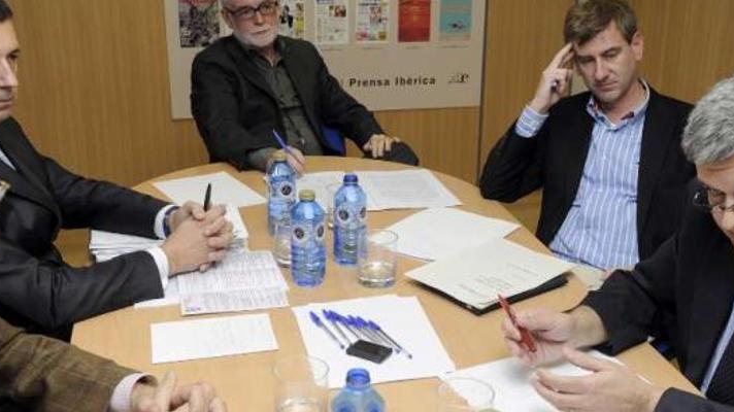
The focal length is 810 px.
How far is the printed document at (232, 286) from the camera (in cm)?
201.6
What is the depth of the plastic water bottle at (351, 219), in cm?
215.6
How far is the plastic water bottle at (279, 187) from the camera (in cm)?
240.8
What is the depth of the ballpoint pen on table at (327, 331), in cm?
182.2
